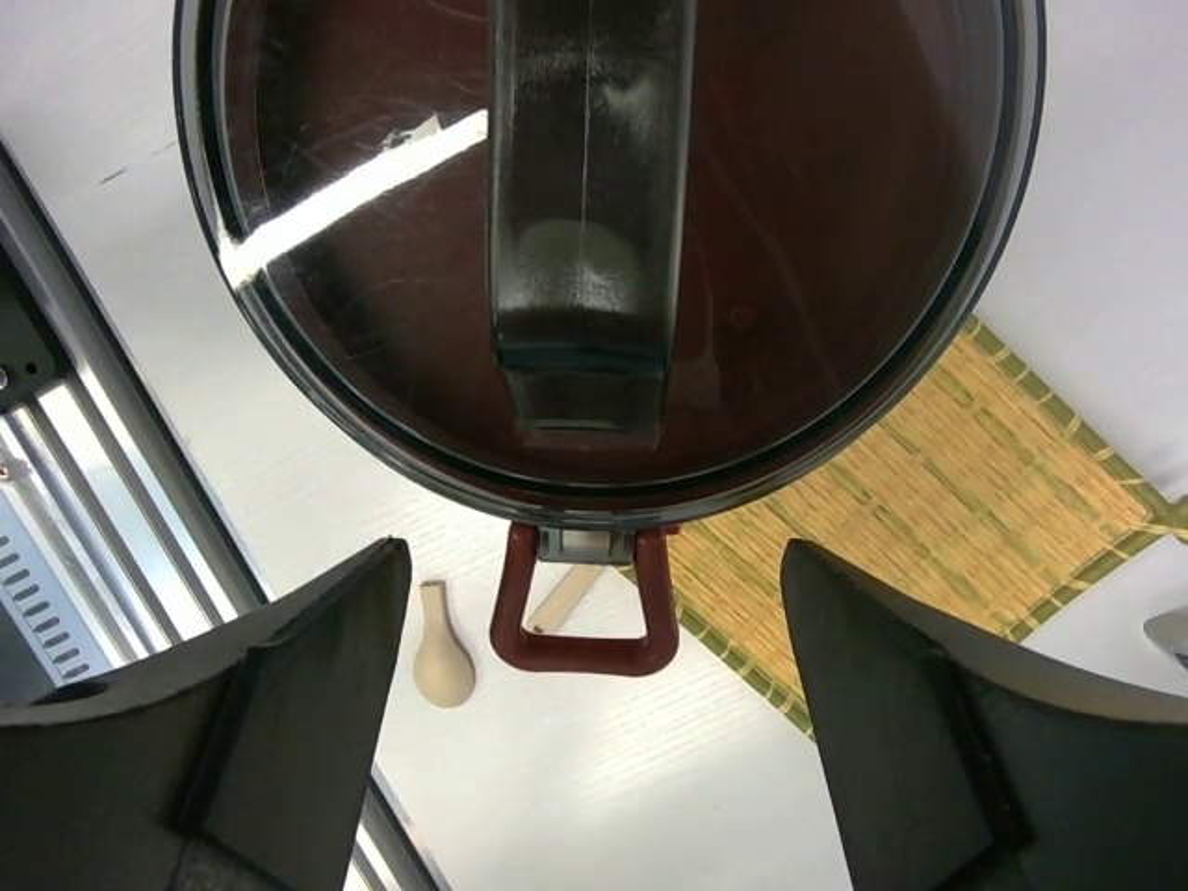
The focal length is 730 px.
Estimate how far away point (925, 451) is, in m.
0.365
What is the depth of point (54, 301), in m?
0.385
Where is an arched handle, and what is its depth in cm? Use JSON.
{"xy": [550, 658], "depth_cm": 14.6}
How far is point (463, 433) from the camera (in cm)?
13.3
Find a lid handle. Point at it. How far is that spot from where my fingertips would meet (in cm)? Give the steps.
Where the fingertips would meet: pixel (592, 548), depth ≈ 14.9 cm
Lid handle: pixel (591, 73), depth ≈ 8.0 cm
Ahead = object depth - fingertip depth = 8.0 - 14.9 = -6.9 cm
Right of the fingertips ≈ 0.1 cm
Down from the fingertips ≈ -6.1 cm
Distance = sqrt(ahead^2 + right^2 + down^2) = sqrt((-6.9)^2 + 0.1^2 + (-6.1)^2) = 9.2 cm
